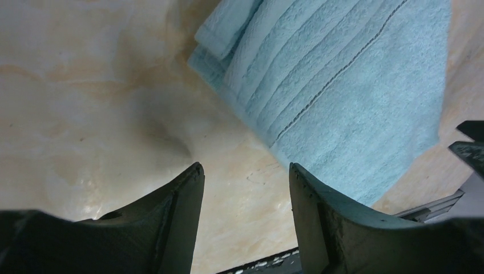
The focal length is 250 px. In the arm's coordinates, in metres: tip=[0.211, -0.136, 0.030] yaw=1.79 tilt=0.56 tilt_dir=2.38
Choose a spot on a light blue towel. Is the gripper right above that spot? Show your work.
Light blue towel: at (328, 74)
Where the gripper would land: (231, 150)
Error right in the image ≈ 0.062 m
Error up in the image ≈ 0.047 m
Image right, in the arm's axes = (cos(yaw), sin(yaw)) = (cos(1.79), sin(1.79)) = (-0.217, 0.976)
Image up, in the arm's axes = (-sin(yaw), cos(yaw)) = (-0.976, -0.217)
Move = error right × image right + error up × image up = 0.062 × (-0.217, 0.976) + 0.047 × (-0.976, -0.217) = (-0.059, 0.050) m
Target = tip + move = (0.211, -0.136) + (-0.059, 0.050) = (0.152, -0.086) m
Distance to move = √((-0.059)² + 0.050²) = 0.077 m
Lined up (within 0.02 m)? 0.077 ≥ 0.02, so no
